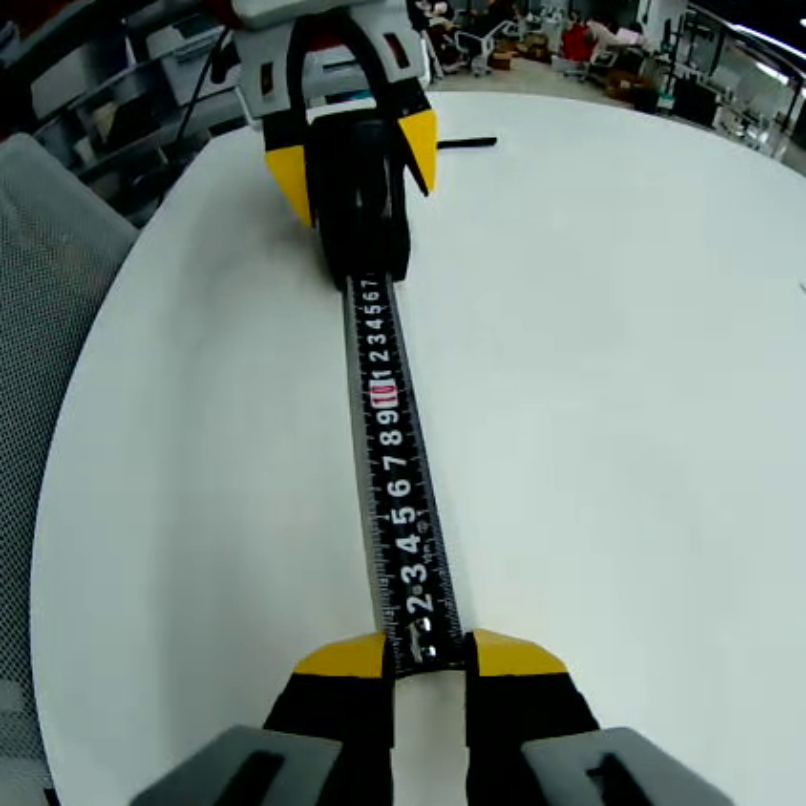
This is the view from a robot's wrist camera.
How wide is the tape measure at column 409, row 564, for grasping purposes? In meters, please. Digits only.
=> 0.024
